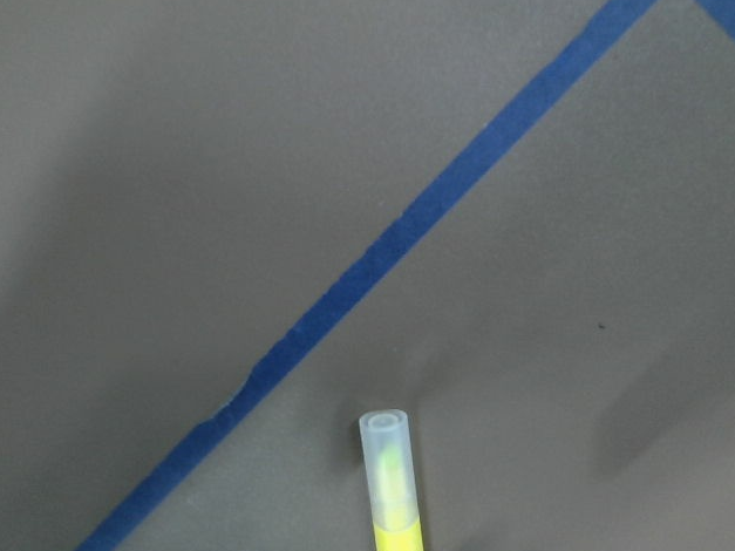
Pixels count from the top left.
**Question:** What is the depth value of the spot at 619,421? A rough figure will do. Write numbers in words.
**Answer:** seven inches

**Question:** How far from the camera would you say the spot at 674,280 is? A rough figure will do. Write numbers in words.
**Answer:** seven inches

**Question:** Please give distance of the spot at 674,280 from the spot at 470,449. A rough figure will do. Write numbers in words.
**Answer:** three inches

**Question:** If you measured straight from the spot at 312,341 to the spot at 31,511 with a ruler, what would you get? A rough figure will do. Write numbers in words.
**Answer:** five inches

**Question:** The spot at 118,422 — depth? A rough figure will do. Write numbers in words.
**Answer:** seven inches

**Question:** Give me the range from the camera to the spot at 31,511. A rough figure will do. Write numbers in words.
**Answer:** eight inches

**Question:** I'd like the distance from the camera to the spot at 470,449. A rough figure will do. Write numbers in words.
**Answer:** seven inches

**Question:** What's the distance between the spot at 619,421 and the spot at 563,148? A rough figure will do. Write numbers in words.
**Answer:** four inches

